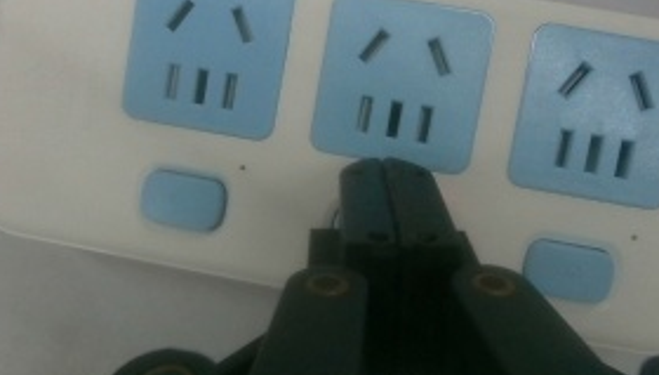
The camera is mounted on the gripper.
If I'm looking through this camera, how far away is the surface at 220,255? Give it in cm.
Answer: 11.2 centimeters
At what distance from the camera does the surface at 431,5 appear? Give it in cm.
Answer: 10.3 centimeters
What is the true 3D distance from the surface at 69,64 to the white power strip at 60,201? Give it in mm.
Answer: 30 millimeters
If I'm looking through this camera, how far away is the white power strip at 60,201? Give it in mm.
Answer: 113 millimeters
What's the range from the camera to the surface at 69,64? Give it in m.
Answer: 0.110 meters
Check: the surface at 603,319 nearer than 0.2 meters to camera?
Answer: yes
